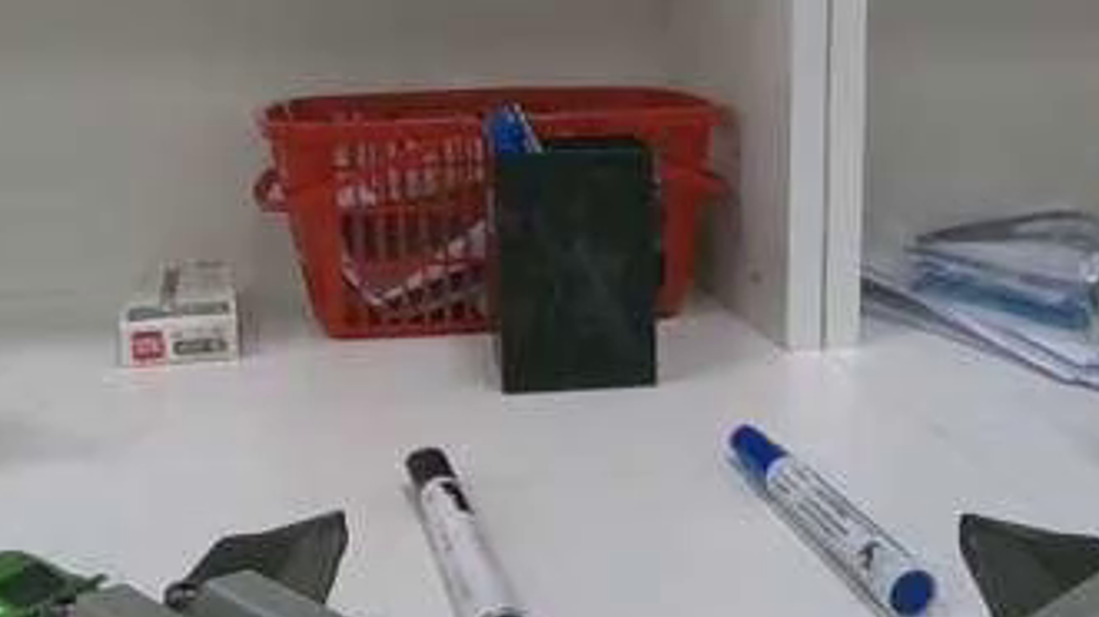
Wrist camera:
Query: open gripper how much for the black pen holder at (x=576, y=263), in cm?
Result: 7.3 centimetres
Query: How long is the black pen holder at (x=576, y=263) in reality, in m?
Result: 0.110 metres
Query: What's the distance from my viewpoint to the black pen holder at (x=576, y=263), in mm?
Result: 567 millimetres
